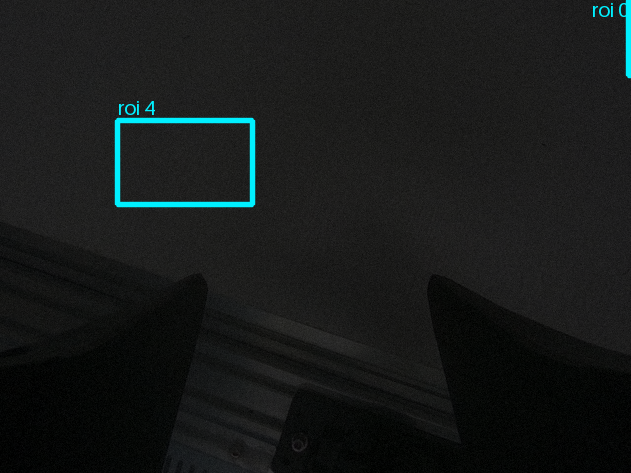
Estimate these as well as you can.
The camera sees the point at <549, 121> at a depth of 27.4 cm.
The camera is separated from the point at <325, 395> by 30.0 cm.
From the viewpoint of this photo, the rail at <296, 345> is 30.3 cm away.
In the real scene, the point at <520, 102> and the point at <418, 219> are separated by 11.0 cm, point to point.
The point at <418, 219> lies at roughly 28.7 cm from the camera.
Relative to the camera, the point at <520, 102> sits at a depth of 27.6 cm.
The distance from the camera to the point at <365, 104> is 28.9 cm.
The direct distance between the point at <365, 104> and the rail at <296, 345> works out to 19.3 cm.
